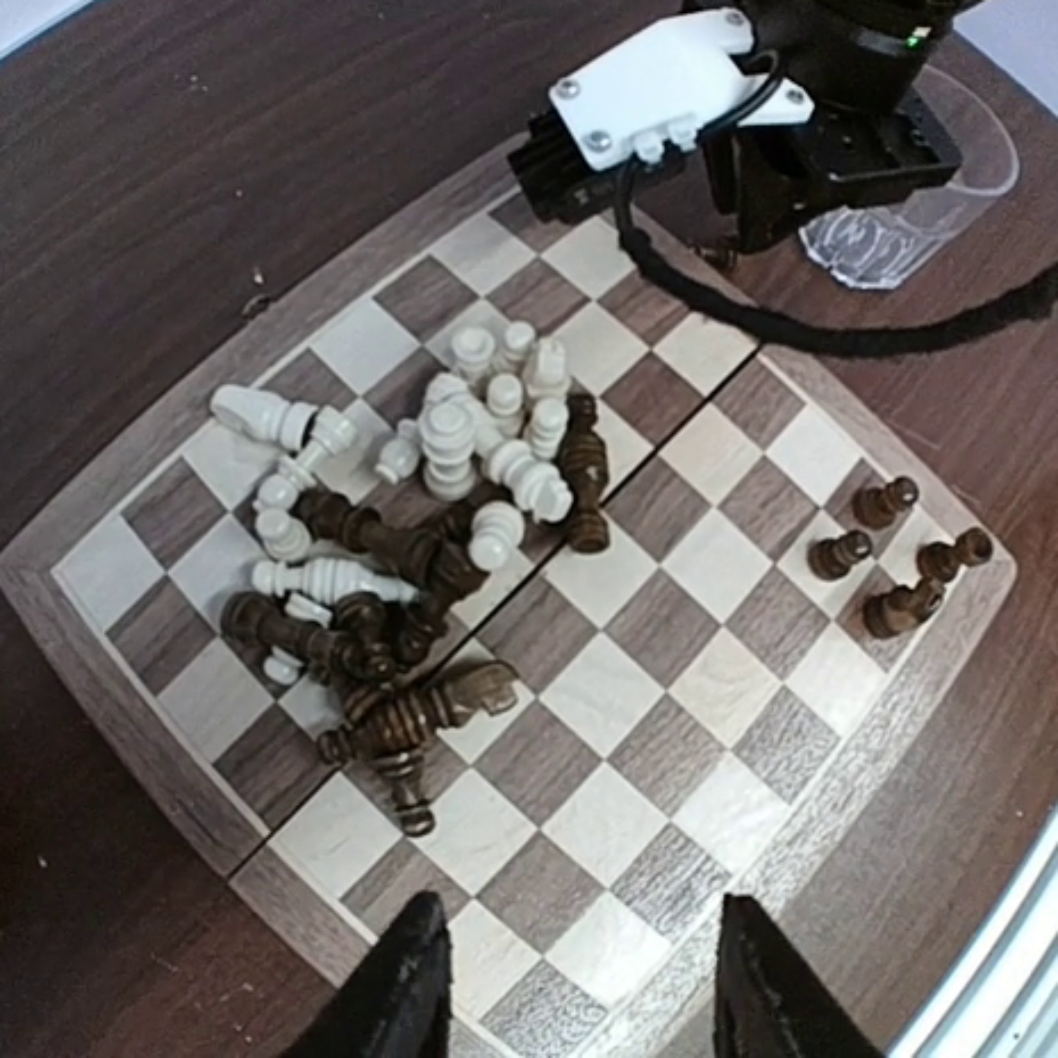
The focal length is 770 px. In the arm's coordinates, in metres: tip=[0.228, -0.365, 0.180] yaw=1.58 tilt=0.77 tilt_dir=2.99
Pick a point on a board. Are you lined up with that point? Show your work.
Board: pixel (711, 717)
Where the gripper would land if lowered vertically: (516, 851)
Gap right in the image ≈ 0.064 m
Gap up in the image ≈ 0.044 m
Image right, in the arm's axes = (cos(yaw), sin(yaw)) = (cos(1.58), sin(1.58)) = (-0.009, 1.000)
Image up, in the arm's axes = (-sin(yaw), cos(yaw)) = (-1.000, -0.009)
Move = gap right × image right + gap up × image up = 0.064 × (-0.009, 1.000) + 0.044 × (-1.000, -0.009) = (-0.045, 0.064) m
Target = tip + move = (0.228, -0.365) + (-0.045, 0.064) = (0.183, -0.301) m
Length of the move = √((-0.045)² + 0.064²) = 0.078 m
Lined up (within 0.02 m)? 0.078 ≥ 0.02, so no
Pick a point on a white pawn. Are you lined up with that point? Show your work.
White pawn: pixel (499, 524)
Where the gripper would land if lowered vertically: (516, 851)
Gap right in the image ≈ -0.009 m
Gap up in the image ≈ 0.098 m
Image right, in the arm's axes = (cos(yaw), sin(yaw)) = (cos(1.58), sin(1.58)) = (-0.009, 1.000)
Image up, in the arm's axes = (-sin(yaw), cos(yaw)) = (-1.000, -0.009)
Move = gap right × image right + gap up × image up = -0.009 × (-0.009, 1.000) + 0.098 × (-1.000, -0.009) = (-0.098, -0.010) m
Target = tip + move = (0.228, -0.365) + (-0.098, -0.010) = (0.130, -0.375) m
Length of the move = √((-0.098)² + (-0.010)²) = 0.099 m
Lined up (within 0.02 m)? 0.099 ≥ 0.02, so no
